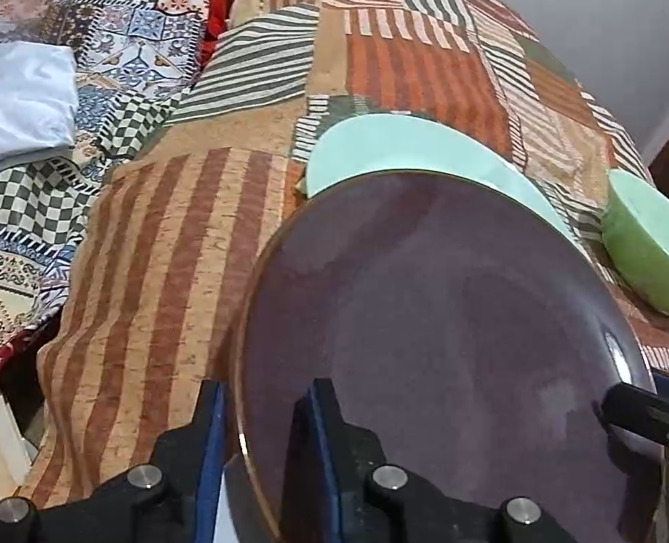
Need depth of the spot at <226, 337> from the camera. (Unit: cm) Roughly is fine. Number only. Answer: 15
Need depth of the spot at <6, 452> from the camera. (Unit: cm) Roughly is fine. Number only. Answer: 20
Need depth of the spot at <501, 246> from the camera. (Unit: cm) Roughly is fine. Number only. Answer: 19
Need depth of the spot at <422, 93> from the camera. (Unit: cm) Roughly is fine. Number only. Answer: 36
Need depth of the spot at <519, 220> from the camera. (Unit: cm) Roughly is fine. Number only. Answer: 20
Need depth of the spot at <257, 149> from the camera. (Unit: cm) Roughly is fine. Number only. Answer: 24
